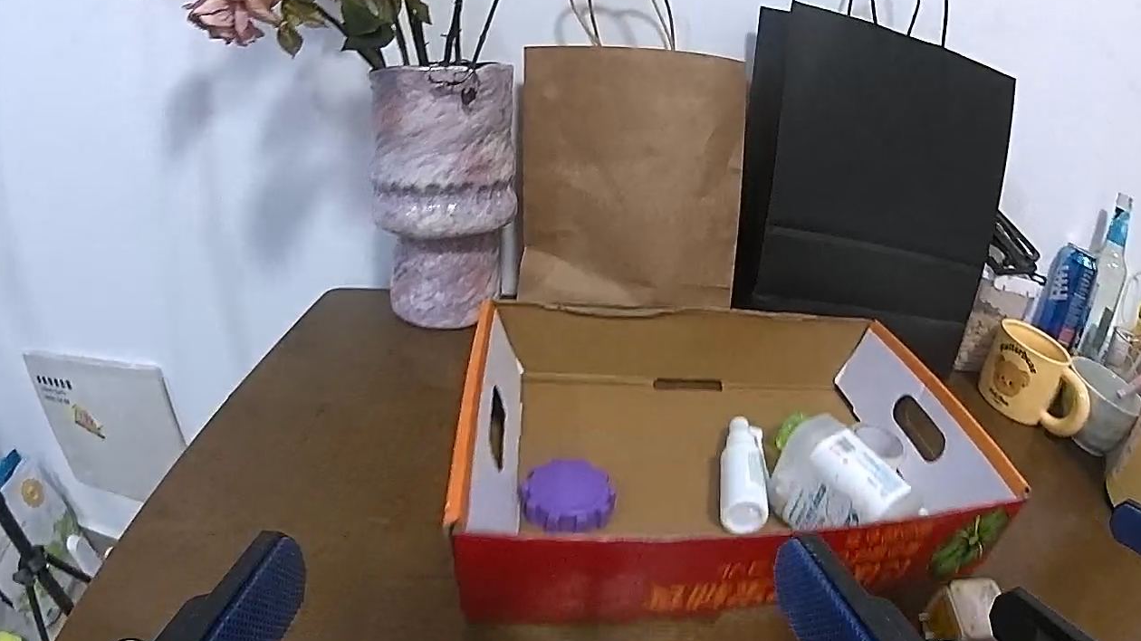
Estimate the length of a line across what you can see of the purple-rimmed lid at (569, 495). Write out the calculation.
True size ≈ 5.4 cm
Opposite edges: (520, 495), (615, 495)
Apparent size = 615 - 520 = 95 px
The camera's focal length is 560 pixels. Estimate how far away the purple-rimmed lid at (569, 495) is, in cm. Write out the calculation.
Distance = focal length · true size / apparent size = 560 · 5.4 / 95 = 31.8 cm
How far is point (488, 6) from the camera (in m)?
0.45
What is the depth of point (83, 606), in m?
0.22
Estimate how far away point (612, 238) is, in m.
0.50
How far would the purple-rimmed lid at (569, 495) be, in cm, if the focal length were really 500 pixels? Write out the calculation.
Distance = focal length · true size / apparent size = 500 · 5.4 / 95 = 28.4 cm
